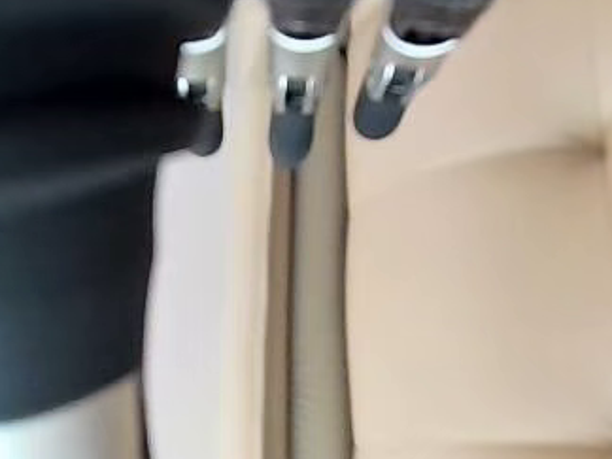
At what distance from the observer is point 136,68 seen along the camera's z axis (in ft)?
0.153

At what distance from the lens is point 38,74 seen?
42mm

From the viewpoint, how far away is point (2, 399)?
5.5 centimetres

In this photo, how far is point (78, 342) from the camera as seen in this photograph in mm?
55

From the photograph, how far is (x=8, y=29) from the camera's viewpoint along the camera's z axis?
0.127ft

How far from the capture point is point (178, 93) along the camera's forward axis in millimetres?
50

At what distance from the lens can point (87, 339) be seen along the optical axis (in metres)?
0.056

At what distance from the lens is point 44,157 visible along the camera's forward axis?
0.043m

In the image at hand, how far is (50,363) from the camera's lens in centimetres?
5.5

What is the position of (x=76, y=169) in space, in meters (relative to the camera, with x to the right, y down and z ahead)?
(-0.019, -0.005, 0.045)
